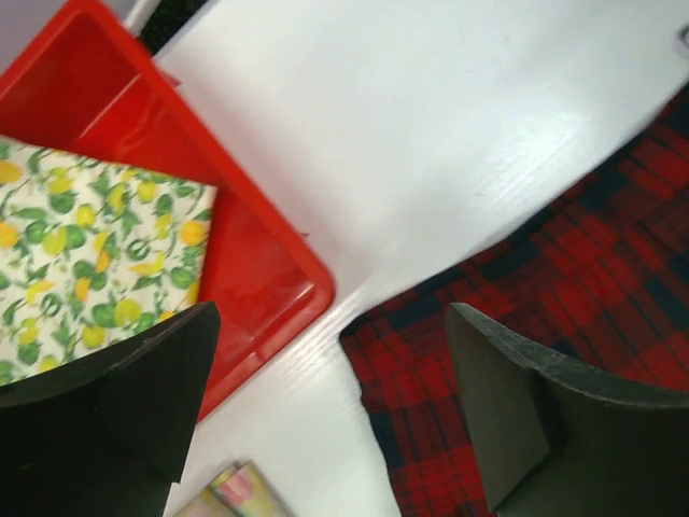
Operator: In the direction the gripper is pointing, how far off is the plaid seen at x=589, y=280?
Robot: 10.0 centimetres
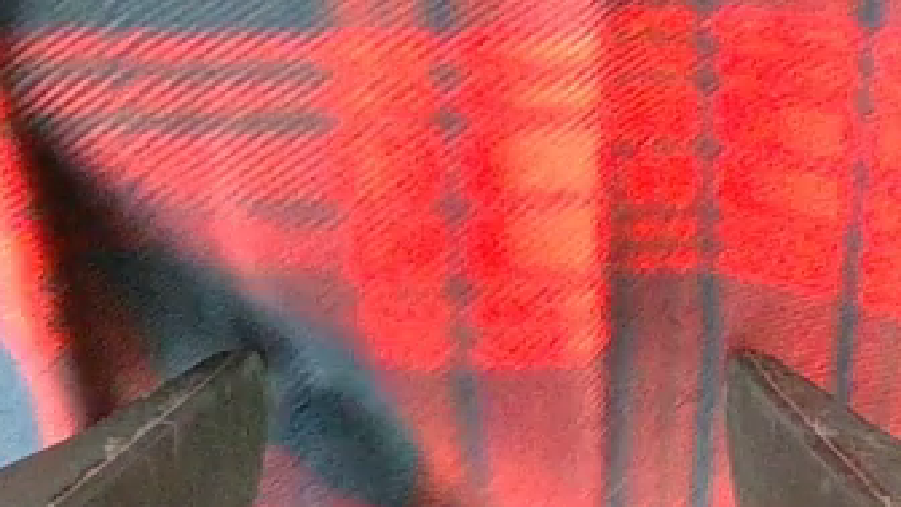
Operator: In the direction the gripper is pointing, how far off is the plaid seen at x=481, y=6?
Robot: 1.6 centimetres
